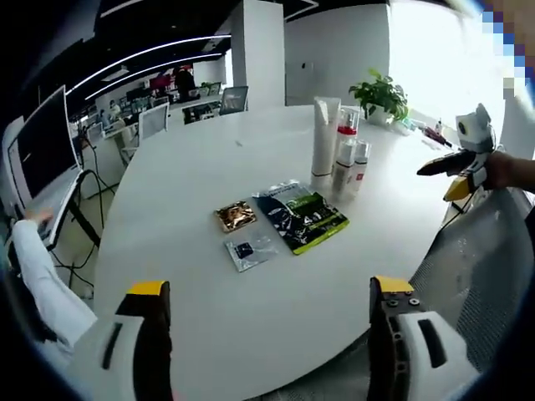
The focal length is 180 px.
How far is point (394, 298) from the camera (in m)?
0.062
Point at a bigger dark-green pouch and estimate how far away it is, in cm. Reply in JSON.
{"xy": [302, 215], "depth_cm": 29.6}
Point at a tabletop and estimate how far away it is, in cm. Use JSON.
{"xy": [166, 200], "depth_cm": 34.9}
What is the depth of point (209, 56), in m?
3.469
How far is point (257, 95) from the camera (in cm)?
255.5
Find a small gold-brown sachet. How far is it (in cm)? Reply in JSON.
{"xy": [236, 215], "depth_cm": 30.5}
